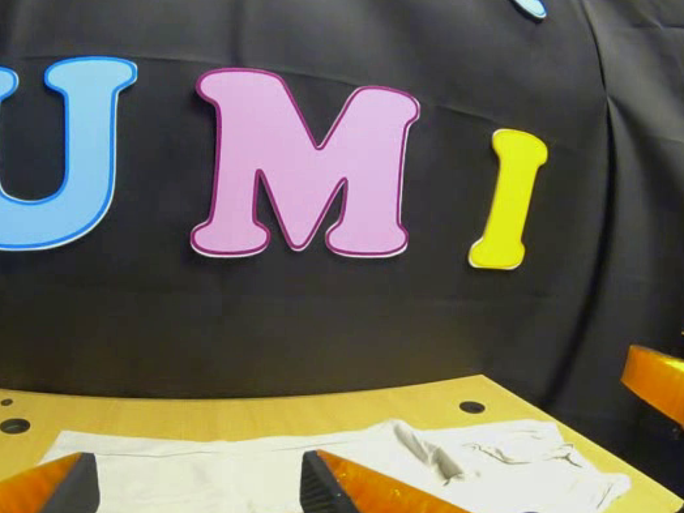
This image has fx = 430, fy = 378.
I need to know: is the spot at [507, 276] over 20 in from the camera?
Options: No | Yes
Yes
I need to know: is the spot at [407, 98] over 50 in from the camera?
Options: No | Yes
No
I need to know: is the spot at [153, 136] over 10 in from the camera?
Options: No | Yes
Yes
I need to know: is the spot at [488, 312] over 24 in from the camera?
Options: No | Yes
Yes
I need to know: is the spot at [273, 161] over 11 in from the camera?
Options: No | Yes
Yes
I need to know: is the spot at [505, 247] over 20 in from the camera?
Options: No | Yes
Yes
